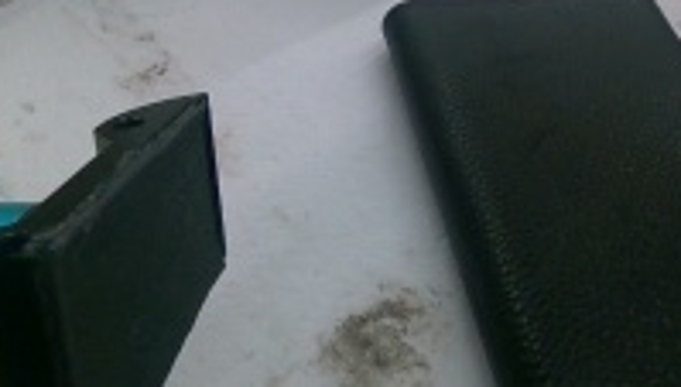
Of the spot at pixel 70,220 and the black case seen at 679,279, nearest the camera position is the spot at pixel 70,220.
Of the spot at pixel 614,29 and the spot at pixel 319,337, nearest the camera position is the spot at pixel 319,337.
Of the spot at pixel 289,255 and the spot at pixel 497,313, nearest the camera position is the spot at pixel 497,313.
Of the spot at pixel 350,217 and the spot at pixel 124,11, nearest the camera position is the spot at pixel 350,217.
